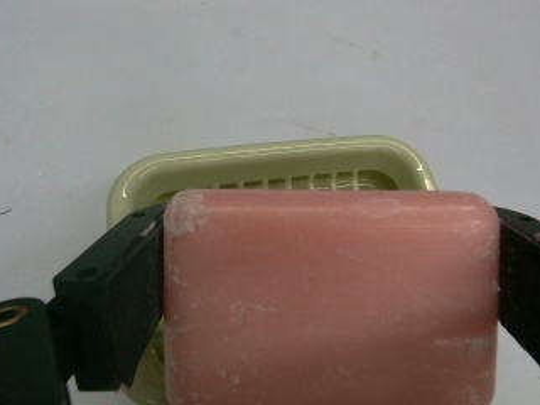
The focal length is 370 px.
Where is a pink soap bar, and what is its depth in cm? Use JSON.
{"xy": [331, 286], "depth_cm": 7.5}
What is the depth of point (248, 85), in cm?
19.6
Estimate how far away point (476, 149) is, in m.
0.20
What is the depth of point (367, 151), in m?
0.15
